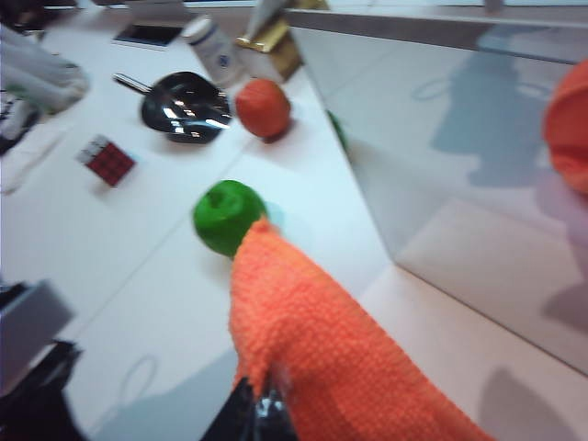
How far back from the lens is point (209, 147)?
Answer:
About 63.5 cm.
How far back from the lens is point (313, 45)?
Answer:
About 21.3 cm.
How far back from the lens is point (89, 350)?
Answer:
About 49.8 cm.
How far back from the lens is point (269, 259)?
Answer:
About 12.1 cm.
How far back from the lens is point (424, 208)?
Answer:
About 25.1 cm.
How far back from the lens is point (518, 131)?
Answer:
About 15.5 cm.
